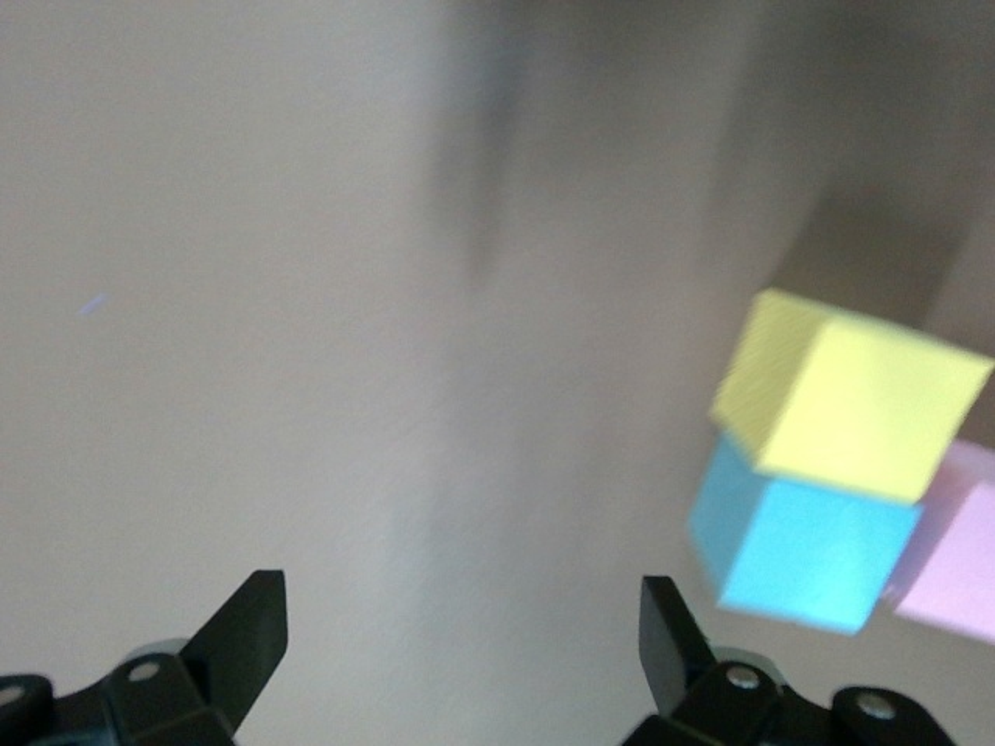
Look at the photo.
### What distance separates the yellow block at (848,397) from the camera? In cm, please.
21.4 cm

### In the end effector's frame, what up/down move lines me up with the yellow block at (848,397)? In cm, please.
up: 5.1 cm

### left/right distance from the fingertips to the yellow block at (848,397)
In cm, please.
right: 13.4 cm

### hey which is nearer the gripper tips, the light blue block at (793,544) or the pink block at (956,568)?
the light blue block

